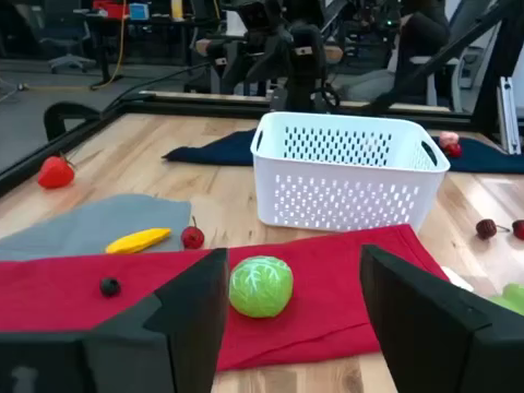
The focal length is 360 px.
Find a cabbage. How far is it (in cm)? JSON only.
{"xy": [260, 286], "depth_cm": 24.2}
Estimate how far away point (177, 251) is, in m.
0.328
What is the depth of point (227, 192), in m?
0.451
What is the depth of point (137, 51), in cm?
425.6
